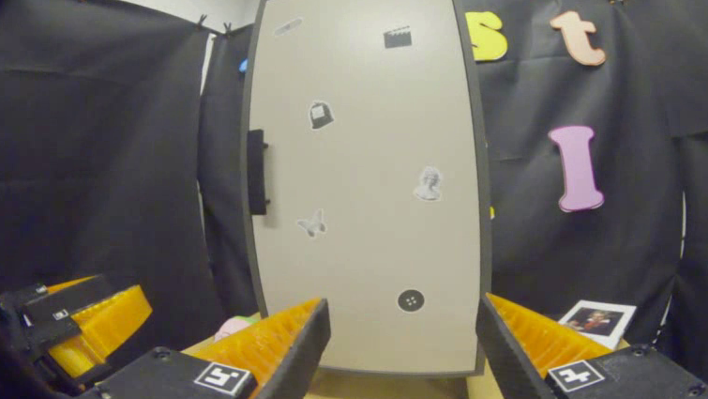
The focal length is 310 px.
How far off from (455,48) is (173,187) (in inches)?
46.59

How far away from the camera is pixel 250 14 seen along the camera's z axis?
1.59 meters

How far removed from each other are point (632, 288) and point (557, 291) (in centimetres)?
30.3

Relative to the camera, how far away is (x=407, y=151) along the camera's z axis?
404mm

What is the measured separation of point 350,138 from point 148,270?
1.04m

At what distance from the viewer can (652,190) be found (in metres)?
0.62

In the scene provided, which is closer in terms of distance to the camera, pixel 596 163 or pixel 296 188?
pixel 296 188

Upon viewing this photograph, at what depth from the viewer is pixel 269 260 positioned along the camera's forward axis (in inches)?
18.77

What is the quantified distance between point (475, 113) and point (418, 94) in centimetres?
8.7

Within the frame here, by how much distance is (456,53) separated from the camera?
0.38 meters

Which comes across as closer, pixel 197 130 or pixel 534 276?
pixel 534 276

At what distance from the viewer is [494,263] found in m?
0.87

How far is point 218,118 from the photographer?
1.24 meters

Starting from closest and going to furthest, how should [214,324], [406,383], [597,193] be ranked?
[406,383]
[597,193]
[214,324]

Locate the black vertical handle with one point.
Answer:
[256,172]

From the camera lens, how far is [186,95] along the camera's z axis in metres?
1.16

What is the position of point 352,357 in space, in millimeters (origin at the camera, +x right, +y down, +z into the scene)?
(-13, 305, 451)

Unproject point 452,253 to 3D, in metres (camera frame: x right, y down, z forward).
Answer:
(0.135, 0.086, 0.395)
